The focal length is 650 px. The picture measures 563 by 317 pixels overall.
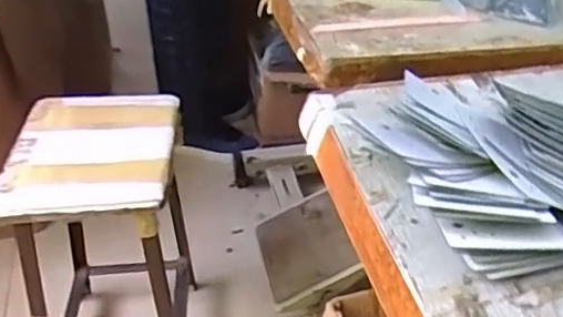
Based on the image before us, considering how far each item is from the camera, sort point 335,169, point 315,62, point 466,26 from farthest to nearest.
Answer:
point 466,26
point 315,62
point 335,169

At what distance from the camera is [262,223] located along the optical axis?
5.100ft

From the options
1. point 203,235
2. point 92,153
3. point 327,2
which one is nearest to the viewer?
point 327,2

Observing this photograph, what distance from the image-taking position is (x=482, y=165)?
44.2 cm

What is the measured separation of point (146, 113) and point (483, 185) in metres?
0.803

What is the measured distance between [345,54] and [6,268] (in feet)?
3.979

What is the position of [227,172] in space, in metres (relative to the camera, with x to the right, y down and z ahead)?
(-0.142, 0.036, 1.812)

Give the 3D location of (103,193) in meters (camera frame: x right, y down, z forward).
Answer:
(-0.246, 0.047, 0.961)

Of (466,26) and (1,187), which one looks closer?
(466,26)

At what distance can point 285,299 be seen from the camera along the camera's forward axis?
128.2cm

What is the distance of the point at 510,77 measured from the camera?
611mm

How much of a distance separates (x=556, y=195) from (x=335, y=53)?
0.276 m

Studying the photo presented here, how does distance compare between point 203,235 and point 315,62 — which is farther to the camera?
point 203,235

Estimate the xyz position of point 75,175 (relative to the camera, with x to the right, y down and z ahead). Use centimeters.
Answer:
(-30.2, 2.4, 102.3)

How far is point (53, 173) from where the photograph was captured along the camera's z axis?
1027 millimetres

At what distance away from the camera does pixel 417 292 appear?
1.273 feet

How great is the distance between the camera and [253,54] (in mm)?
1820

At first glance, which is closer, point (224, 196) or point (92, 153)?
point (92, 153)

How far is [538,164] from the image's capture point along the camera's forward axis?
42.6 cm

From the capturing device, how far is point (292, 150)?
1.729 meters

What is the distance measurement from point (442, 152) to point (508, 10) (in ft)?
1.116

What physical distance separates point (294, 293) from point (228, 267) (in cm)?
26.8

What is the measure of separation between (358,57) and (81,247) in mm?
884
